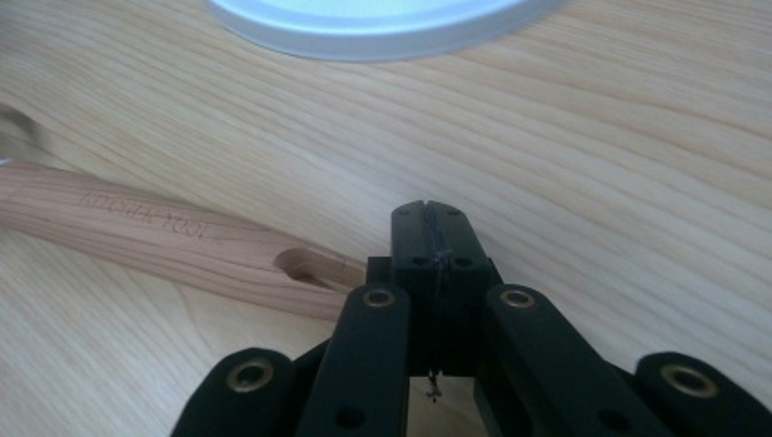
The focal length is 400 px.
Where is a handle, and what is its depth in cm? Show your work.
Position in the image: (203, 248)
Edges: (165, 278), (187, 205)
Apparent span = √((187 - 165)² + (278 - 205)²) = 76 px
Real span ≈ 2.3 cm
Distance = focal length · real span / apparent span = 400 · 2.3 / 76 = 12.1 cm
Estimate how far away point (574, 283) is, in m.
0.107
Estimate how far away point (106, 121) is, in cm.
15.3
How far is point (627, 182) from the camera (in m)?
0.119
